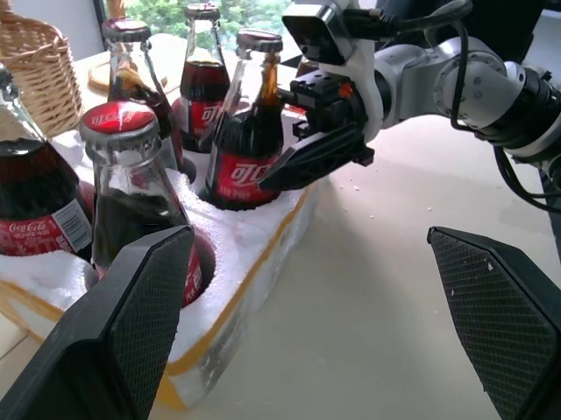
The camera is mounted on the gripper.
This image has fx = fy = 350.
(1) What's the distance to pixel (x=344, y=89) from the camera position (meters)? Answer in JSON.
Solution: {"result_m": 0.234}
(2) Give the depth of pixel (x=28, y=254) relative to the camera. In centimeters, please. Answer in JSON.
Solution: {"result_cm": 18.3}
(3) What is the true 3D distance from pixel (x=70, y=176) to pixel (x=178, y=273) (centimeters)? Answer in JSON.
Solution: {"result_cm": 14.4}
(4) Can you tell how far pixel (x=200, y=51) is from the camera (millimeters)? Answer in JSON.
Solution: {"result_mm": 281}
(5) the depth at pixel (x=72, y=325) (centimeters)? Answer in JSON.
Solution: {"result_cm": 5.8}
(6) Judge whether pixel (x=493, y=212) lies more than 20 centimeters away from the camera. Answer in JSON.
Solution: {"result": true}
